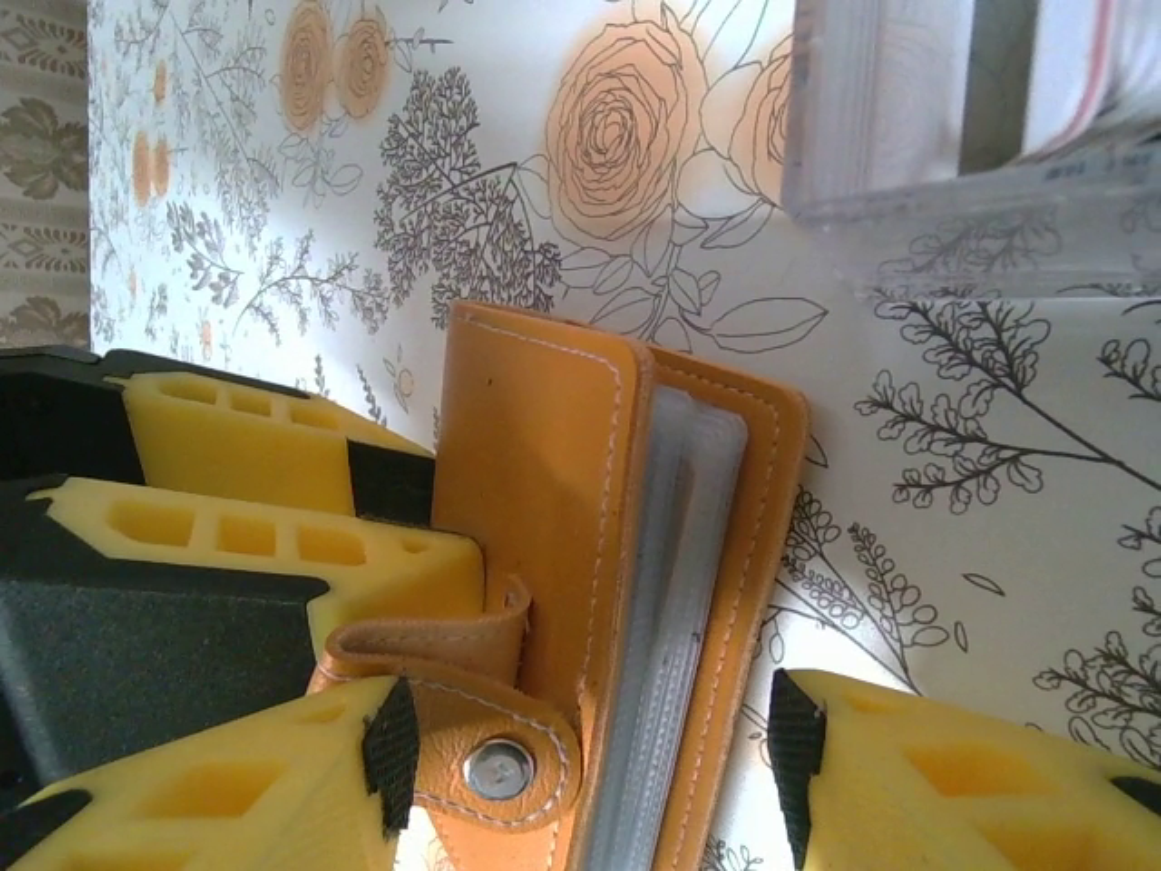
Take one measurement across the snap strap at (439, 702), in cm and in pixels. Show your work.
Real span ≈ 2.9 cm
Edge pixels: (412, 619), (479, 824)
Span in pixels = √((479 − 412)² + (824 − 619)²) = 216 px
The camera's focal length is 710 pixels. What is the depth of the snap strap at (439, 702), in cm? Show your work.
Distance = focal length × real span ÷ span in pixels = 710 × 2.9 ÷ 216 = 9.5 cm
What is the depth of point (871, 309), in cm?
9.9
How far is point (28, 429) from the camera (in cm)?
12.2
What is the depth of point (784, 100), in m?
0.11
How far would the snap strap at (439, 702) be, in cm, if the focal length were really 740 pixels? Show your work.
Distance = focal length × real span ÷ span in pixels = 740 × 2.9 ÷ 216 = 9.9 cm
